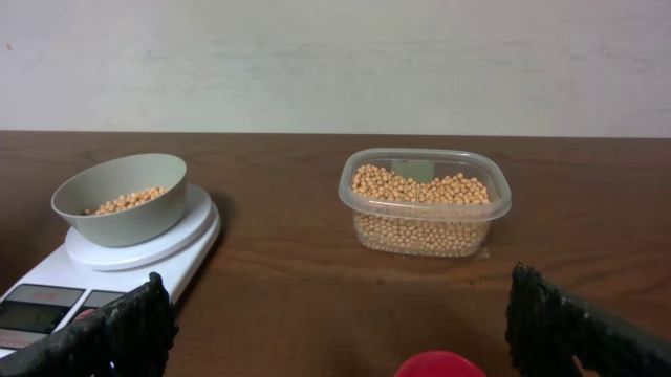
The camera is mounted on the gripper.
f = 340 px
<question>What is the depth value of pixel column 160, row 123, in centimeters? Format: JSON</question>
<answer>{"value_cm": 65.4}</answer>
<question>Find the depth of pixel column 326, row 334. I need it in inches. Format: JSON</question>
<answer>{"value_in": 10.8}</answer>
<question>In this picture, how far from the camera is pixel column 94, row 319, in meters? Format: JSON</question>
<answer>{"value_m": 0.073}</answer>
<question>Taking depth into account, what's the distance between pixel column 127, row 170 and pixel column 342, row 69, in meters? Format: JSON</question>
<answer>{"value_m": 0.355}</answer>
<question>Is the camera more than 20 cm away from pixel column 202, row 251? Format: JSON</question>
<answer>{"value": true}</answer>
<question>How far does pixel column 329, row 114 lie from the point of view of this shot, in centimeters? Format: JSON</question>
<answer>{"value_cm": 60.6}</answer>
